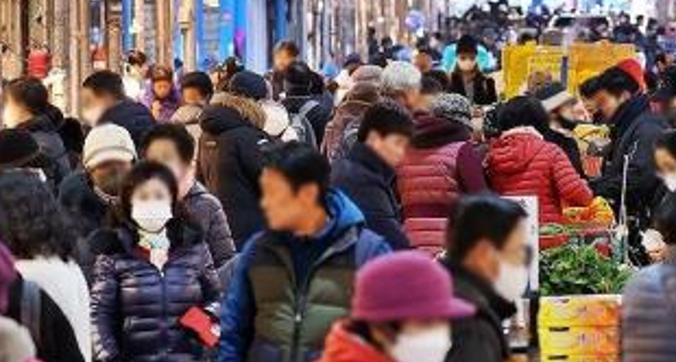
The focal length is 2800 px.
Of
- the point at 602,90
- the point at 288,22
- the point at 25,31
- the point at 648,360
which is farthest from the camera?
the point at 288,22

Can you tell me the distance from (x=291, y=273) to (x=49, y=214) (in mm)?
973

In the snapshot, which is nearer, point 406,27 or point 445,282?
point 445,282

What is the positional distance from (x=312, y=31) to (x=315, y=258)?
1896 inches

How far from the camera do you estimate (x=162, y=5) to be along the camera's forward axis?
111ft

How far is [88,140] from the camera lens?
11.5 meters

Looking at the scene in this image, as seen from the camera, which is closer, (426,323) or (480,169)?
(426,323)

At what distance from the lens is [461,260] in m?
7.54

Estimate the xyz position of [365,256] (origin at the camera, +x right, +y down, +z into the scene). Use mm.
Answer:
(80, 221, 8229)

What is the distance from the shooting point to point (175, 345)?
32.7 ft

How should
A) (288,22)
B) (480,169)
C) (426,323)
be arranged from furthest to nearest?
(288,22) → (480,169) → (426,323)

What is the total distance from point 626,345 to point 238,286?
1.18 m

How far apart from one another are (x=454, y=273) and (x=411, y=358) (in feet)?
3.53

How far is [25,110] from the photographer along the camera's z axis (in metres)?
13.9

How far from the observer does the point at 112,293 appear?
9.96 meters

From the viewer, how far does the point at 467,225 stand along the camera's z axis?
754 cm

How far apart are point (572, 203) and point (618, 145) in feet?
11.3

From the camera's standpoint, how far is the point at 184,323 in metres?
9.92

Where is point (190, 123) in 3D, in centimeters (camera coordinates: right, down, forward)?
(-83, -33, 1585)

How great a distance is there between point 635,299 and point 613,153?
28.7 feet

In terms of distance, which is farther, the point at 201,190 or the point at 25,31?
the point at 25,31

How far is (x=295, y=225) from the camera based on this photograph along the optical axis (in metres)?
8.22

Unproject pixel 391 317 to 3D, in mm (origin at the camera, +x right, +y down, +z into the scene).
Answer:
(122, 312, 6427)
